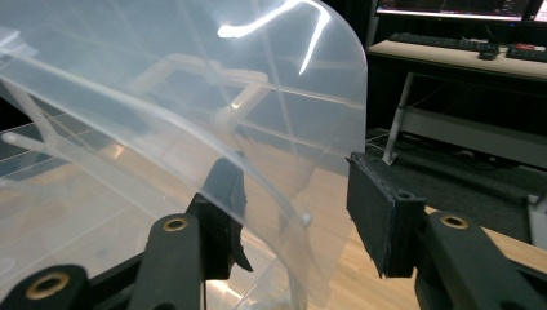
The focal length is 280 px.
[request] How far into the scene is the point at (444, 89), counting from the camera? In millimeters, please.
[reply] ~1636 millimeters
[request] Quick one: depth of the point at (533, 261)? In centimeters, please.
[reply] ~37.5 centimeters
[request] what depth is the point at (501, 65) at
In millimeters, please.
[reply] ~965 millimeters
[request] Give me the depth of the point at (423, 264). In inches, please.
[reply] ~2.7 inches
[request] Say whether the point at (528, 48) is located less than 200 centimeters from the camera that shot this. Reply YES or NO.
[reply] YES
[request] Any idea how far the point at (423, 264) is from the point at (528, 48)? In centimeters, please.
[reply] ~150.2 centimeters
